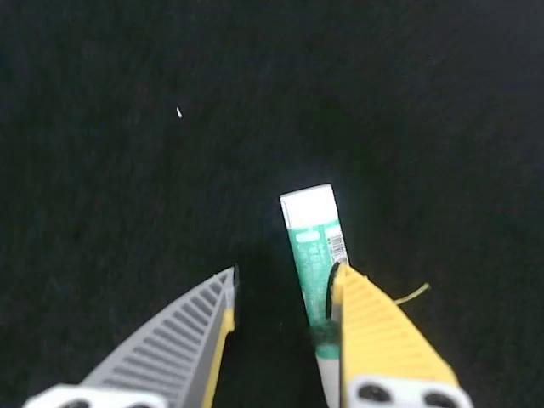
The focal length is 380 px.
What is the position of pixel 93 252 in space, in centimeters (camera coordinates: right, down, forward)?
(-7.3, 2.0, 15.9)

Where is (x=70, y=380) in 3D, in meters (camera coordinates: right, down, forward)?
(-0.076, 0.066, 0.145)

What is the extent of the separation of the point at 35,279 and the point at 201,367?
0.306 feet

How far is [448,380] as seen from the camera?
0.081 m

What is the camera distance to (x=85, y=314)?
152 mm

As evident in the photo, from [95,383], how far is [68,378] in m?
0.079

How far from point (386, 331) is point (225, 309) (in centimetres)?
4.8

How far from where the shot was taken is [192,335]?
9.9 cm

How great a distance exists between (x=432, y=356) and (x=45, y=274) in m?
0.140

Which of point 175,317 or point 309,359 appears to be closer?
point 175,317

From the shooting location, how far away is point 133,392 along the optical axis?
78mm

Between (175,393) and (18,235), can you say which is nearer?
(175,393)

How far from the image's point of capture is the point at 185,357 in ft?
0.300

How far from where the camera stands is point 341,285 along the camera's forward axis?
12.3 cm

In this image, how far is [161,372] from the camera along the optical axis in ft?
0.283

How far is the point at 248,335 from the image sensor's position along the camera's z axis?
17.2 cm

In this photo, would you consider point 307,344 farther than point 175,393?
Yes
